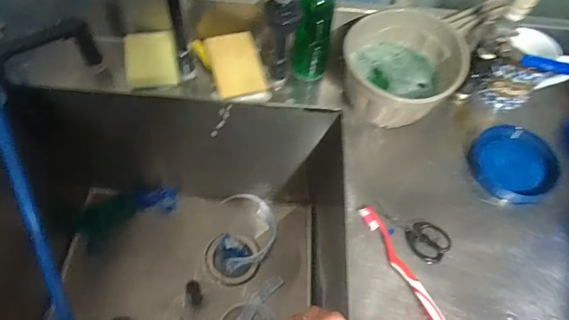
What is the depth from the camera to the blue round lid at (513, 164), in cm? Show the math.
Edges: (468, 162), (558, 163)
Real size parallel to the image plane ≈ 13.5 cm
Apparent size = sqrt((558 - 468)^2 + (163 - 162)^2) = 90 px
Focal length ≈ 410 px
Distance from the camera = focal length * real size / apparent size = 410 * 13.5 / 90 = 61.5 cm
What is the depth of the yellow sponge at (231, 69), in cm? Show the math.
Edges: (227, 34), (245, 96)
Real size parallel to the image plane ≈ 10.1 cm
Apparent size = sqrt((245 - 227)^2 + (96 - 34)^2) = 65 px
Distance from the camera = focal length * real size / apparent size = 410 * 10.1 / 65 = 63.7 cm
